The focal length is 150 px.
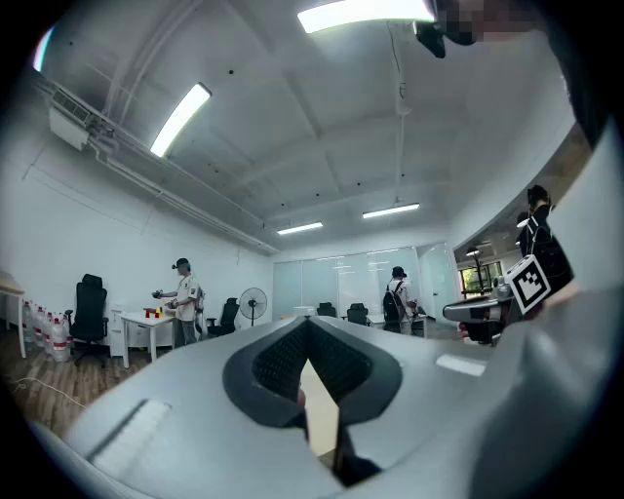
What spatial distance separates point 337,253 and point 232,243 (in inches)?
122.72

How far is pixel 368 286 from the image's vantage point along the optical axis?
12.446 ft

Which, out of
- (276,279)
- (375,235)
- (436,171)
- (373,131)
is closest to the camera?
(373,131)

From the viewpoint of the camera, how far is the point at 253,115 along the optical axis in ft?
5.99

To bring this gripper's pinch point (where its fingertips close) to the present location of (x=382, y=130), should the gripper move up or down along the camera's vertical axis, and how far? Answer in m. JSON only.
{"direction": "up", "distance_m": 2.177}

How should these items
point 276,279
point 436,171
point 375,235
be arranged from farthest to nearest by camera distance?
point 276,279
point 375,235
point 436,171

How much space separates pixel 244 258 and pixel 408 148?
16.557ft

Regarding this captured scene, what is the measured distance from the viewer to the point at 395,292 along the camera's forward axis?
2009mm

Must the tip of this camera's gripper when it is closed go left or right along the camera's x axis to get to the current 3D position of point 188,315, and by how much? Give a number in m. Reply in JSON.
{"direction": "left", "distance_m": 1.965}

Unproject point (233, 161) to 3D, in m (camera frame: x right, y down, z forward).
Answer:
(-1.602, -1.820, 2.649)

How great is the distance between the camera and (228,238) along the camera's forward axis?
12.509 ft

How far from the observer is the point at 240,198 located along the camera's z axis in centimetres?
386.0

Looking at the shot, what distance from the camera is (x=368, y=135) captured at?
7.325ft

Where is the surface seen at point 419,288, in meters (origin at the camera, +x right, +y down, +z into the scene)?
(2.865, 1.092, 3.208)

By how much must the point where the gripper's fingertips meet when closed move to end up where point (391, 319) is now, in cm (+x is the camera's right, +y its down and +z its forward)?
(124.5, 105.1, 182.7)

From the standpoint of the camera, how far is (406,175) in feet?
9.89

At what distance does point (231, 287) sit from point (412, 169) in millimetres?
5492

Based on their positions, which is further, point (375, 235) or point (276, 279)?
point (276, 279)

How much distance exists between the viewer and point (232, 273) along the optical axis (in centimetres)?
376.4

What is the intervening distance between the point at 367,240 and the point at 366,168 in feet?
6.68

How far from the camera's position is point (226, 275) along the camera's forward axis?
11.723ft

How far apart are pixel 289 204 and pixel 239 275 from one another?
2.54m

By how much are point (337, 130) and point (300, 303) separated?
4513 mm

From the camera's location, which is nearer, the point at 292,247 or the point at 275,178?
the point at 275,178

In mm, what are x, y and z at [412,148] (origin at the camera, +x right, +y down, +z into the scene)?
(2149, -2047, 2329)

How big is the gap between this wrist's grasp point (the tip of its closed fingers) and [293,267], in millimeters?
4824

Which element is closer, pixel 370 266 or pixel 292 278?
pixel 370 266
